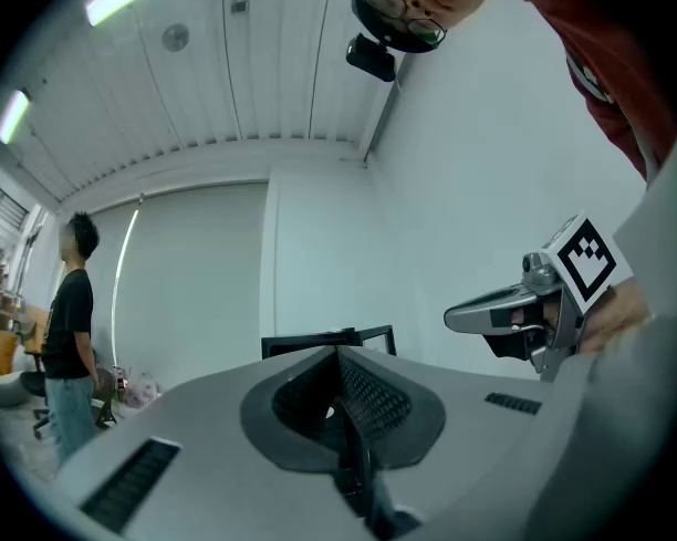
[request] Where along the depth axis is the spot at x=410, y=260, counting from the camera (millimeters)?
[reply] Looks like 1357 mm.
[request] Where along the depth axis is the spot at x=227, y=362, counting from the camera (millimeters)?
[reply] Looks like 1056 mm.
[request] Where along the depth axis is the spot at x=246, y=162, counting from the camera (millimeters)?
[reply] Looks like 1681 mm.
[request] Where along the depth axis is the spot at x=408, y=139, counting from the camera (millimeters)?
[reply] Looks like 1333 mm.
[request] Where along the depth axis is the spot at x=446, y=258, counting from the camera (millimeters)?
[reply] Looks like 1012 mm.
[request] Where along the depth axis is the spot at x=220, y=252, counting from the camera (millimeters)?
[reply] Looks like 1370 mm.
